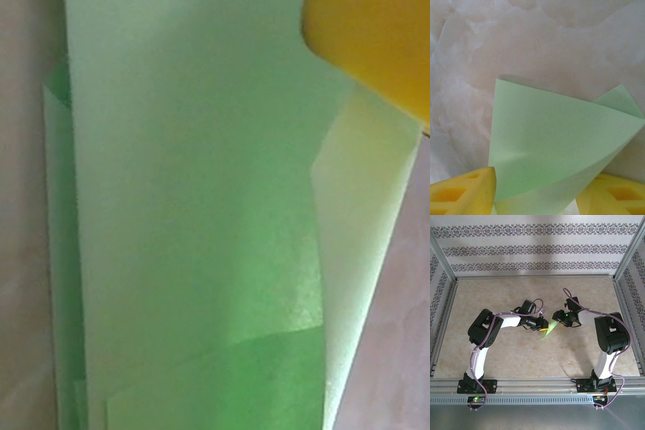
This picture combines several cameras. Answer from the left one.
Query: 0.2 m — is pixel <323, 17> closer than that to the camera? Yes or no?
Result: Yes
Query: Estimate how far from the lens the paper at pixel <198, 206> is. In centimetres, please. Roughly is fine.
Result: Close to 10 cm.
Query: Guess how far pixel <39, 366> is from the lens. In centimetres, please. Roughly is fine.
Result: The camera is 8 cm from pixel <39, 366>.
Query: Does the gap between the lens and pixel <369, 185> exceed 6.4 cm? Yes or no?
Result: Yes
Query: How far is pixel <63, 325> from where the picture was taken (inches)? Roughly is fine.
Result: Maybe 3 in.
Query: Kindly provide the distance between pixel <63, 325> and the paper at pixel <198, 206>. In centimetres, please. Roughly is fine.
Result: roughly 3 cm
